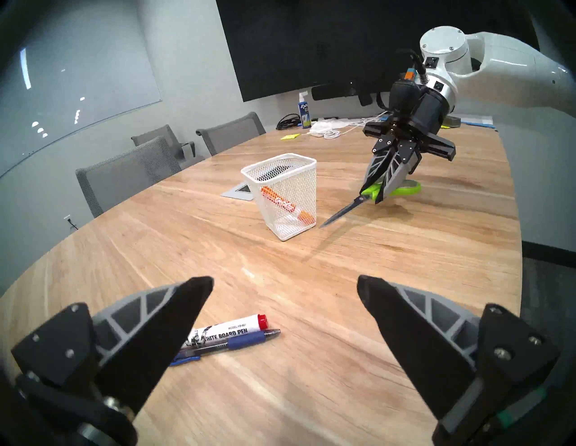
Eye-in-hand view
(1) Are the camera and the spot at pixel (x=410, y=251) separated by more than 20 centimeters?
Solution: yep
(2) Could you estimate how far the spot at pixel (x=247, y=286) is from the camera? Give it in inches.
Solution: 11 inches
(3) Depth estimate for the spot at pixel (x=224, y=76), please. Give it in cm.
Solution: 157 centimeters
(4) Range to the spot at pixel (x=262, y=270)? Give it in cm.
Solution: 31 centimeters
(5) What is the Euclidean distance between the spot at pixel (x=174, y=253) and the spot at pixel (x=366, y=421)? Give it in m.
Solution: 0.38 meters
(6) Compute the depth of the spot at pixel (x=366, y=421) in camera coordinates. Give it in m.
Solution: 0.14 meters
